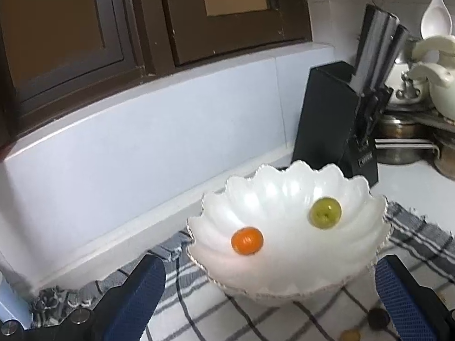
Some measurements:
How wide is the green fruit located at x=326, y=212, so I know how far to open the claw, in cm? 4.7 centimetres
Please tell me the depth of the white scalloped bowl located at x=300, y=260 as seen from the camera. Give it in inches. 15.6 inches
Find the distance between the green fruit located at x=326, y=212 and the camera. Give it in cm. 42.4 centimetres
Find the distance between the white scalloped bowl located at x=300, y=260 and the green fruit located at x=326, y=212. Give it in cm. 8.3 centimetres
